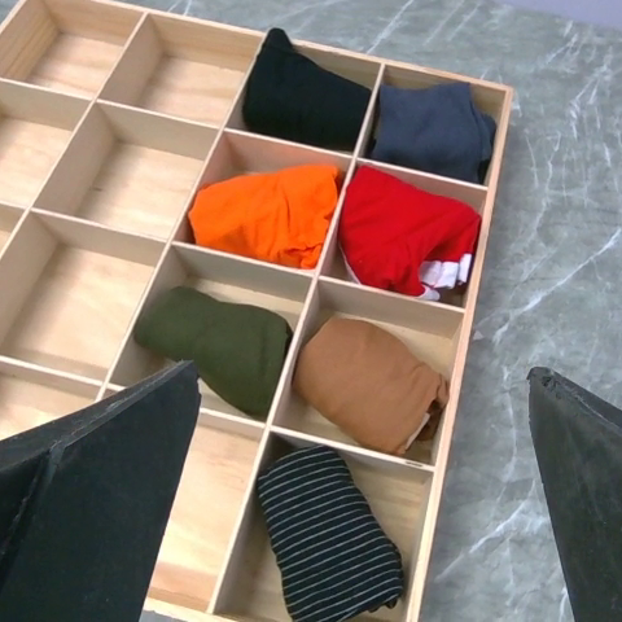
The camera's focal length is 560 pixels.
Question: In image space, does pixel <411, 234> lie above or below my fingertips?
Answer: Pixel <411, 234> appears above the fingertips in the image.

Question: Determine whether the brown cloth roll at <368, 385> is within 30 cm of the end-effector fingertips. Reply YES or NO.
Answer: YES

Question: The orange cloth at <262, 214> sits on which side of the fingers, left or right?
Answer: Should be left.

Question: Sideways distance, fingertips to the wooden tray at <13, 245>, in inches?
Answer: My estimate is 10.1 in left.

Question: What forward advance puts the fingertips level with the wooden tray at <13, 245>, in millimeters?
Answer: 208 mm forward.

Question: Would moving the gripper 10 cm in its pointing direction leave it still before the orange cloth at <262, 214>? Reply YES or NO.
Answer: YES

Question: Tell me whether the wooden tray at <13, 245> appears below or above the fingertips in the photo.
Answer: In the photo, the wooden tray at <13, 245> is above the fingertips.

